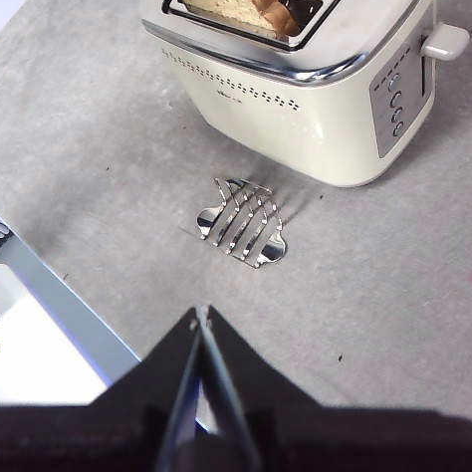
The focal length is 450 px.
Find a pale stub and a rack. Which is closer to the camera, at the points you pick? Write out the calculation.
Pale stub: at (445, 41), depth ~ 33.0 cm
Rack: at (243, 223), depth ~ 48.7 cm
Depths: 33.0 < 48.7
Answer: pale stub
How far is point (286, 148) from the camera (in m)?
0.431
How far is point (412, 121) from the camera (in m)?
0.409
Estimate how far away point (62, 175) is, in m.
0.636
